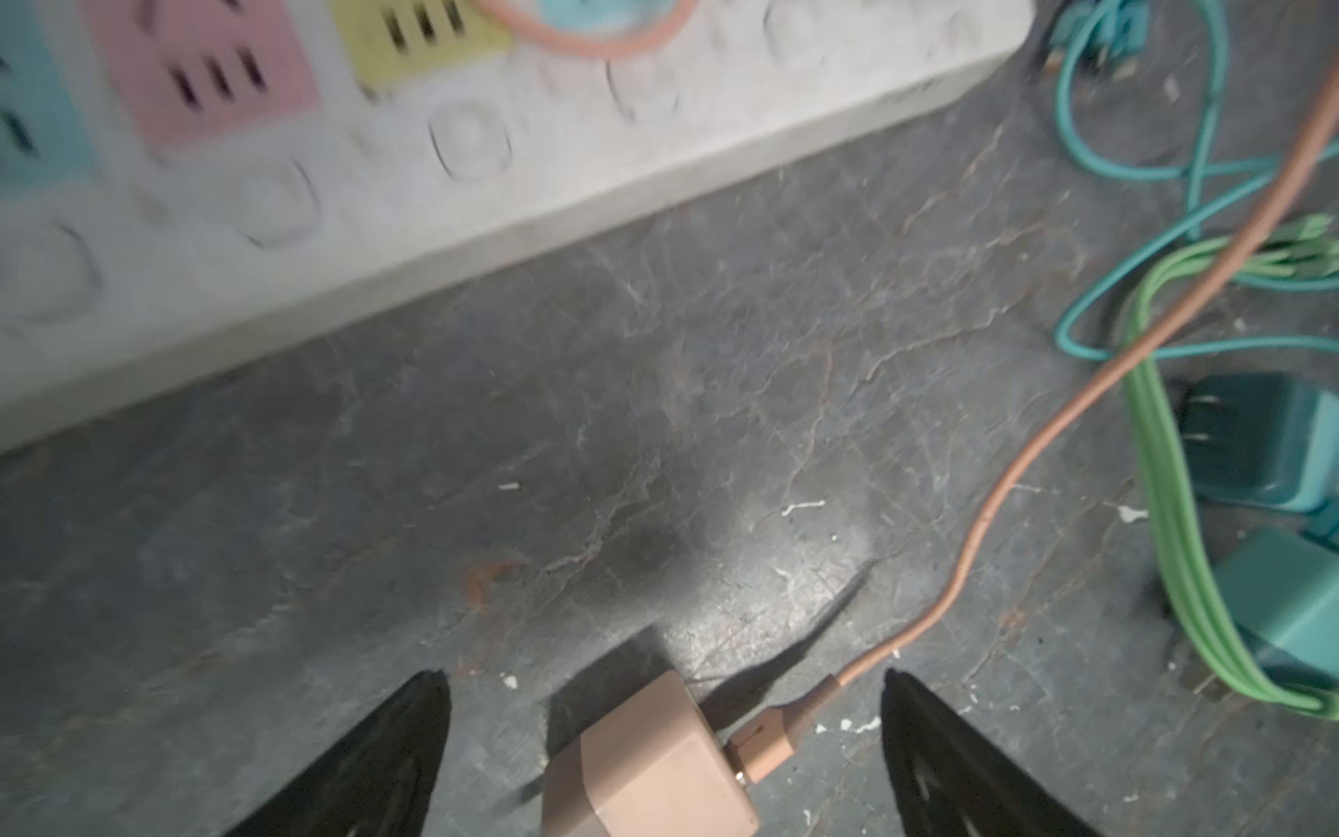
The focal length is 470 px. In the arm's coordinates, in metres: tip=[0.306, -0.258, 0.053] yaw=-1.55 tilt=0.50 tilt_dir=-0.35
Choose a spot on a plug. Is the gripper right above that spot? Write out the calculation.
Plug: at (646, 761)
Going straight down, the gripper lands at: (630, 604)
Gap right in the image ≈ 0.000 m
Gap up in the image ≈ -0.028 m
Image right, in the arm's axes = (cos(yaw), sin(yaw)) = (cos(-1.55), sin(-1.55)) = (0.021, -1.000)
Image up, in the arm's axes = (-sin(yaw), cos(yaw)) = (1.000, 0.021)
Move = gap right × image right + gap up × image up = 0.000 × (0.021, -1.000) + (-0.028) × (1.000, 0.021) = (-0.028, -0.001) m
Target = tip + move = (0.306, -0.258) + (-0.028, -0.001) = (0.278, -0.259) m
Length of the move = √((-0.028)² + (-0.001)²) = 0.028 m
Lined up (within 0.02 m)? 0.028 ≥ 0.02, so no
